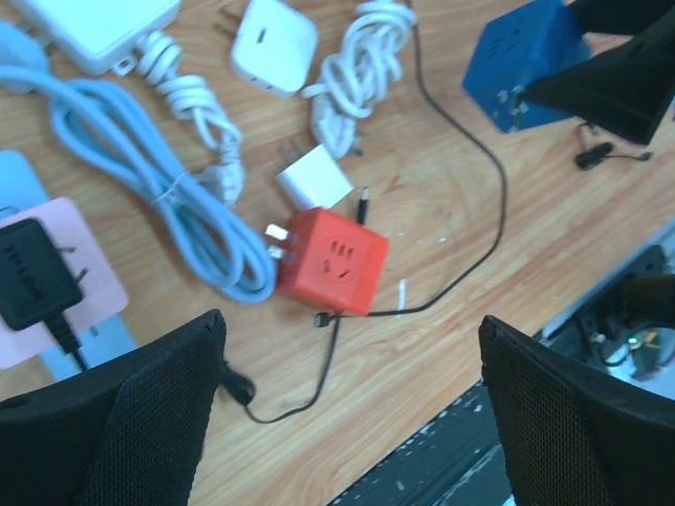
Input: How far from the camera would you say the spot at (198,144) is, in cm?
Output: 32.6 centimetres
Input: Where along the depth axis is the spot at (595,104), counting from the camera, in cm?
Output: 27.4 centimetres
Input: Which would the camera see as farther away: the spot at (364,287) or the spot at (533,482)?
Output: The spot at (364,287)
Input: Please determine how far apart the spot at (619,448) and the spot at (670,221) are. Measure in cm.
Output: 69.4 centimetres
Input: Measure how far the spot at (533,482) and the spot at (595,104) are from each other. Measure in cm.
Output: 25.4 centimetres
Input: What depth does the camera see the spot at (619,448) at, in cm?
Output: 6.5 centimetres
Input: If I drew a straight line from the spot at (198,144) to the spot at (364,287), how long would it be, in cm?
Output: 15.4 centimetres
Input: Find the distance between the spot at (661,256) and the camera. Measure in cm.
Output: 58.2 centimetres
